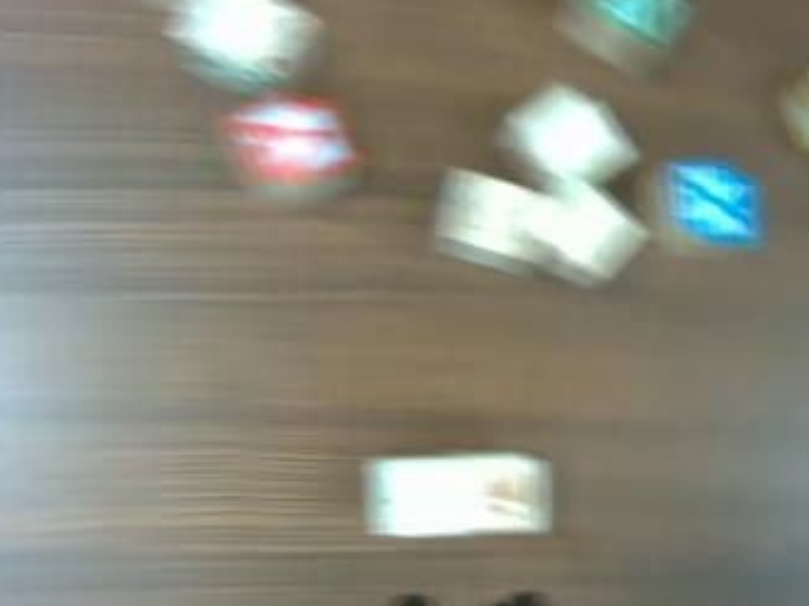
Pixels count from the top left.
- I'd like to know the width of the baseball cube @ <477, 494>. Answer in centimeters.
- roughly 3.1 cm
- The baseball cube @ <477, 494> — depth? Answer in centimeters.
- Approximately 31.5 cm.
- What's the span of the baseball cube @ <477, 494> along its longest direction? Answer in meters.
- Probably 0.081 m.
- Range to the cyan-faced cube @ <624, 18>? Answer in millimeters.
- It's 352 mm away.
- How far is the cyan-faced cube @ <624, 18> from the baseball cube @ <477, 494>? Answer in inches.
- Best guess: 8.6 in.
